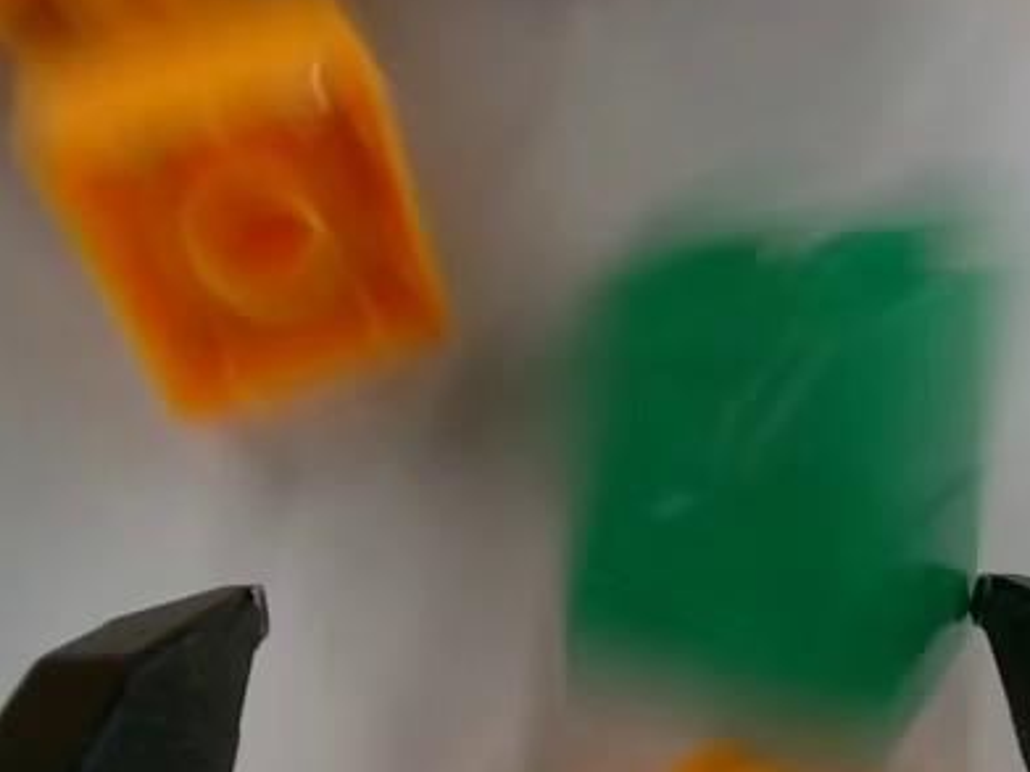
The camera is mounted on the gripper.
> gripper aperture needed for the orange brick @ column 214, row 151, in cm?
Somewhere near 3.1 cm.
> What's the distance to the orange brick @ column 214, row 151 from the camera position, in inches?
Its depth is about 3.8 in.
